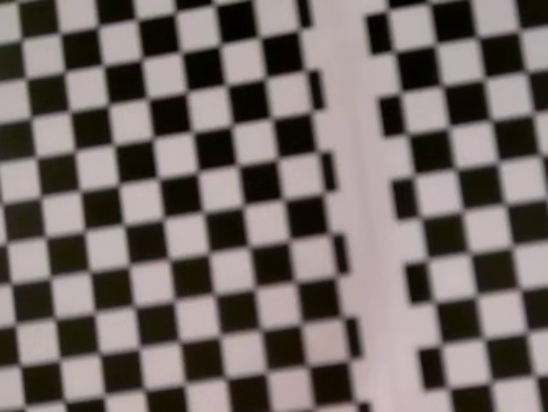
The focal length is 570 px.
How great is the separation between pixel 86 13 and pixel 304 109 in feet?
0.124

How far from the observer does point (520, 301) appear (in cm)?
8.3

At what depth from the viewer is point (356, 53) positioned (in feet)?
0.298

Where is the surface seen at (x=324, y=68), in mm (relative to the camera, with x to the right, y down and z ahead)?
(8, -22, 91)

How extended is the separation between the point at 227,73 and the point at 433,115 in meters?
0.033

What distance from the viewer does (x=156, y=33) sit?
0.096m

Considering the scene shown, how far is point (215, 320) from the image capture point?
0.296ft

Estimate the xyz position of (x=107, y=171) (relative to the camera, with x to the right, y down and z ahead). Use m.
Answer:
(-0.026, -0.005, 0.095)

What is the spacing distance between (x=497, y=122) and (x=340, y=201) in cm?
2.7

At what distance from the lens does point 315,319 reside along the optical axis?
8.8 cm

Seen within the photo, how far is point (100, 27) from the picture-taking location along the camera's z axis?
0.097 meters

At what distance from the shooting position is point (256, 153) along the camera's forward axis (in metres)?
0.092

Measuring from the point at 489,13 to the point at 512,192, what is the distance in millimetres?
28

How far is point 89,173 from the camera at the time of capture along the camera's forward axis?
96 mm

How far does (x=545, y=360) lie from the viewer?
0.267 ft

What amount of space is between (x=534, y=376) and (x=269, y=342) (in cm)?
4.1

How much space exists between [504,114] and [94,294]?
0.231 ft

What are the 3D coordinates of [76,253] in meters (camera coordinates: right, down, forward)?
(-0.031, 0.008, 0.095)
